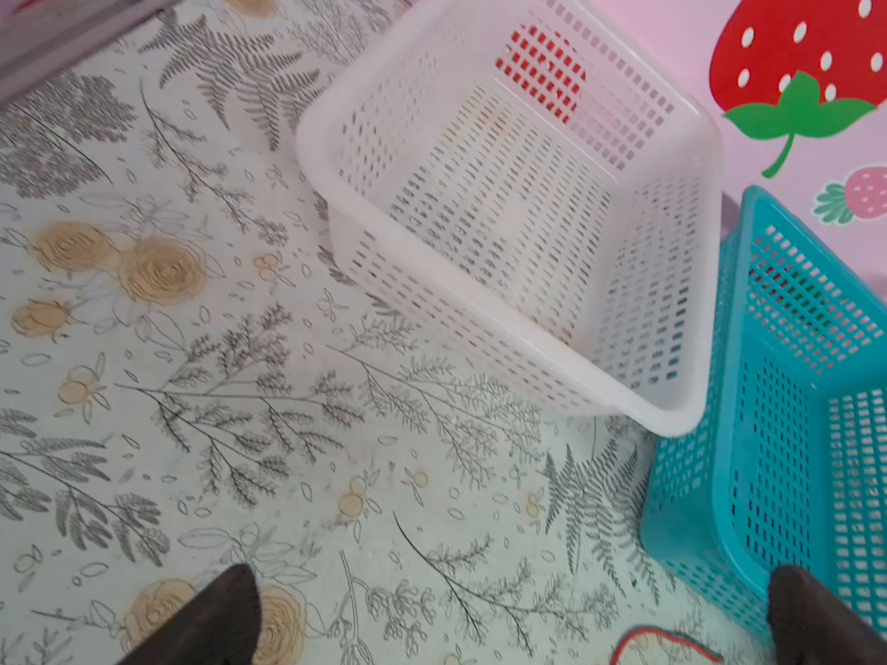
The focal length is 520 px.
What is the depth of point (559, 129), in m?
0.534
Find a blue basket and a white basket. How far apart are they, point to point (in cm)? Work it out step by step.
Blue basket: pixel (812, 476), depth ≈ 50.6 cm
White basket: pixel (510, 161), depth ≈ 47.6 cm
Gap in the image plane ≈ 40.3 cm
Depth gap = 50.6 - 47.6 = 3.0 cm
Distance = √(gap in the image plane² + depth gap²) = √(40.3² + 3.0²) = 40.4 cm
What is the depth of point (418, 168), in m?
0.411
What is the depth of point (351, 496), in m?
0.286
